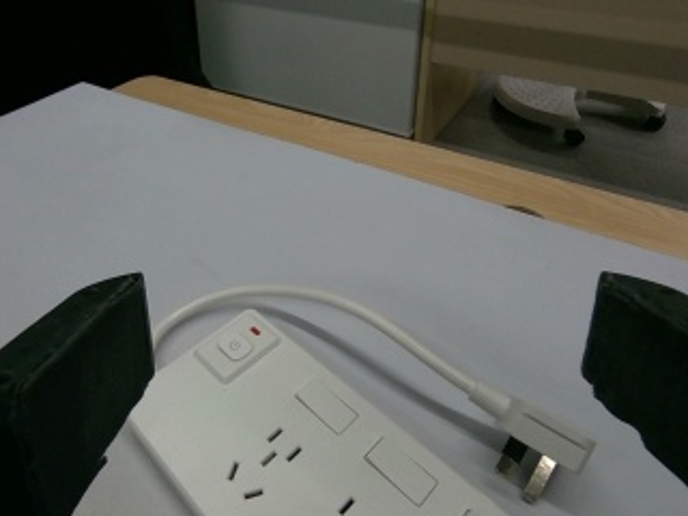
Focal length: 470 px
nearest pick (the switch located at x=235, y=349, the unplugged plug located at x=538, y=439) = unplugged plug
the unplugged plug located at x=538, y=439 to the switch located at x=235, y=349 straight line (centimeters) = 14.7
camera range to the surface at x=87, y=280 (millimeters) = 317
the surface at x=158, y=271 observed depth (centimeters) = 32.3
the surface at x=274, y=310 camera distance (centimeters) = 29.5
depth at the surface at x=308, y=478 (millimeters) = 194
